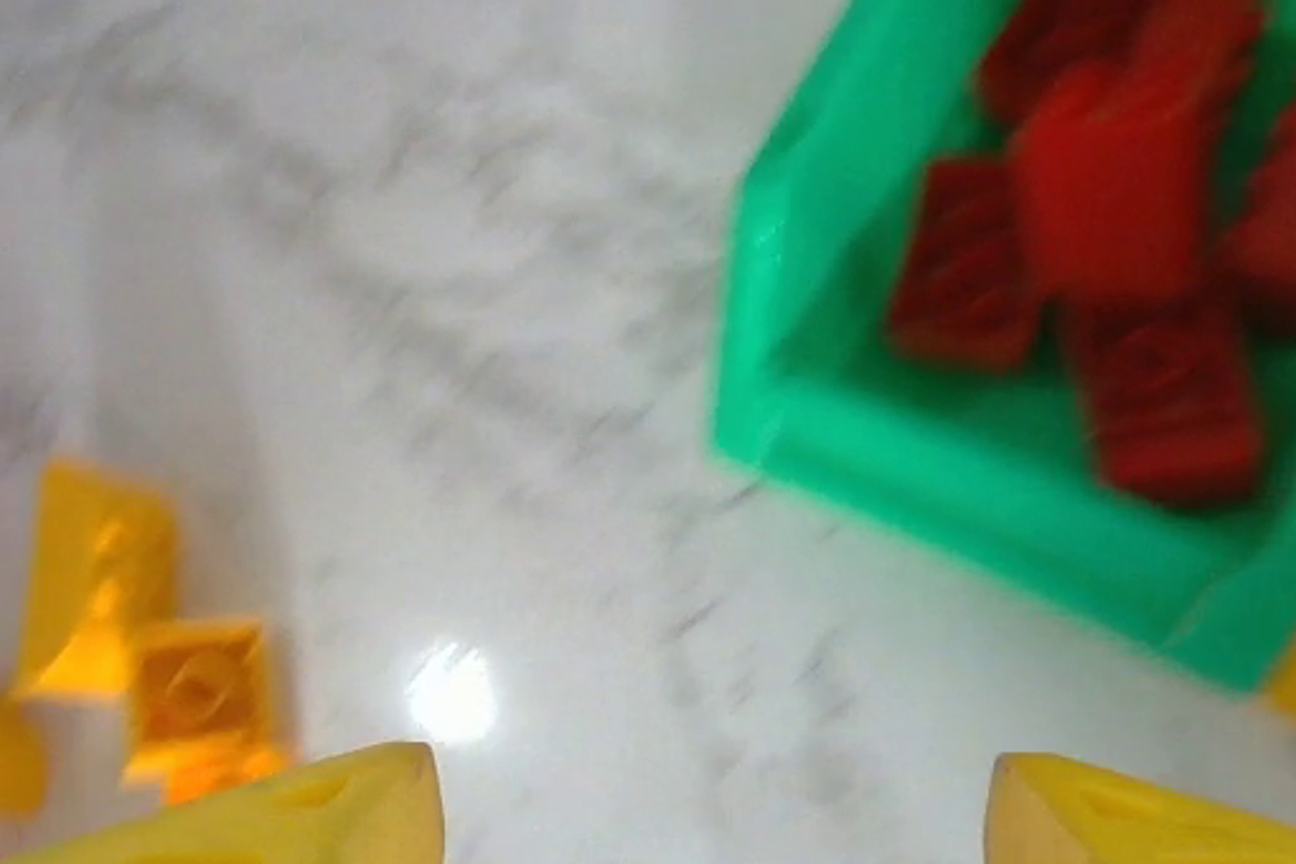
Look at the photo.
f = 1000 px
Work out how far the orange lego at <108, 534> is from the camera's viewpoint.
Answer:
The orange lego at <108, 534> sits about 26.7 centimetres away.
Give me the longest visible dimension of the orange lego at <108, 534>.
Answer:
Somewhere around 5.9 centimetres.
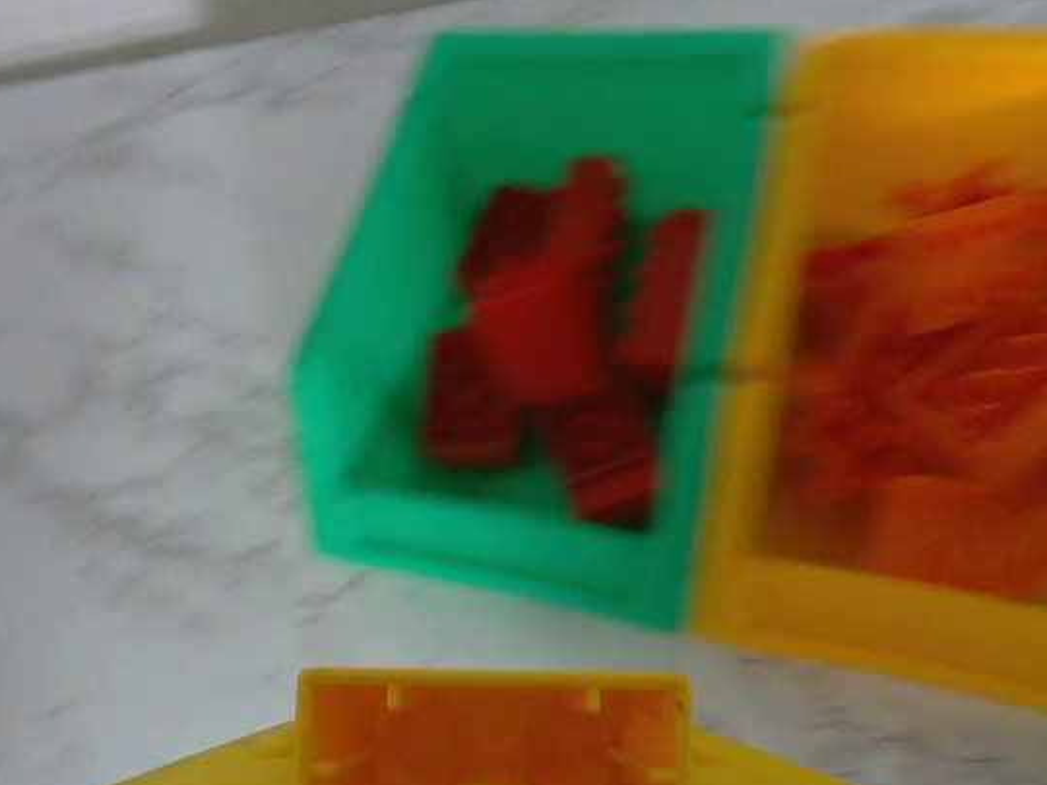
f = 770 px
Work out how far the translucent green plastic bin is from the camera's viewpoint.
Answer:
The translucent green plastic bin sits about 27.1 centimetres away.
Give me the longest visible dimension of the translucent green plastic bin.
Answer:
Somewhere around 18.3 centimetres.
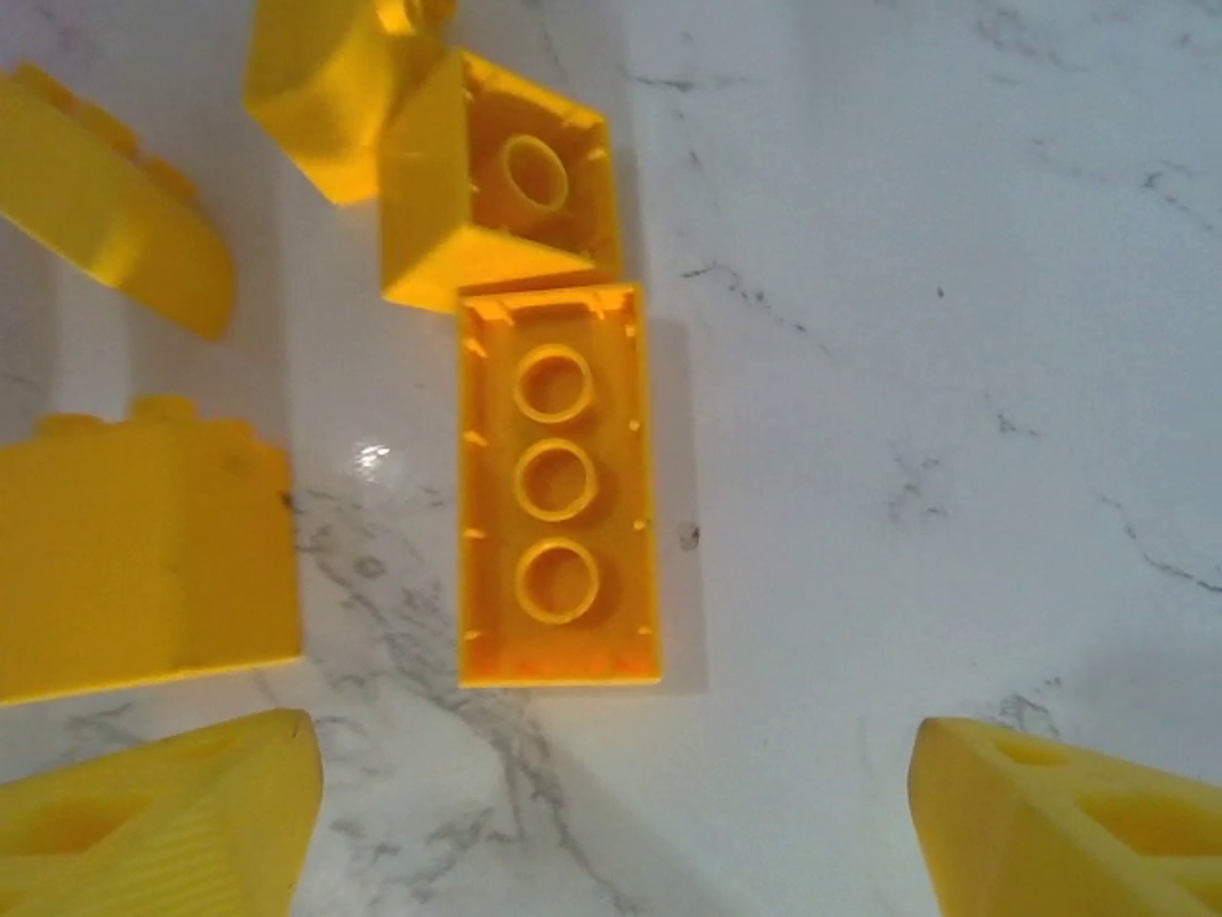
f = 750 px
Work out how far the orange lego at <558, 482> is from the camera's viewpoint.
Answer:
The orange lego at <558, 482> sits about 12.2 centimetres away.
